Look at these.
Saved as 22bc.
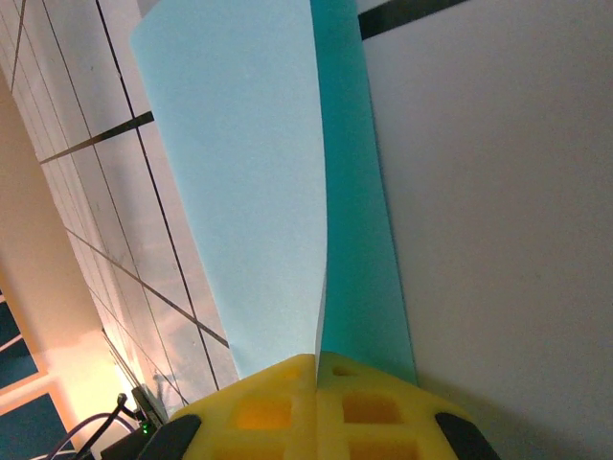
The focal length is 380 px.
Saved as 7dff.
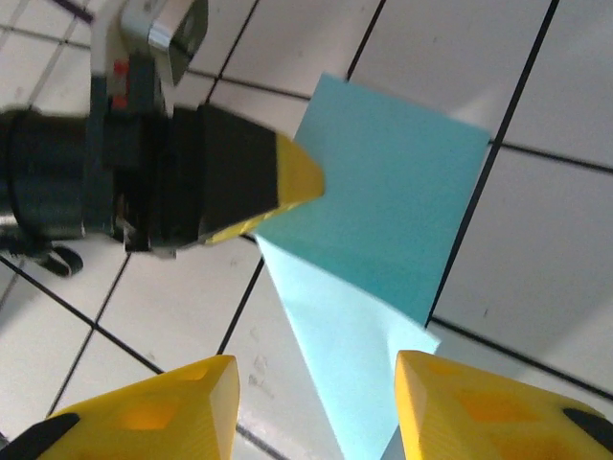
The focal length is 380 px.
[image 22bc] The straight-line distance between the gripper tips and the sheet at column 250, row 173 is 0.05m.
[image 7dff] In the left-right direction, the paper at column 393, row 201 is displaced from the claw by 0.05m right.
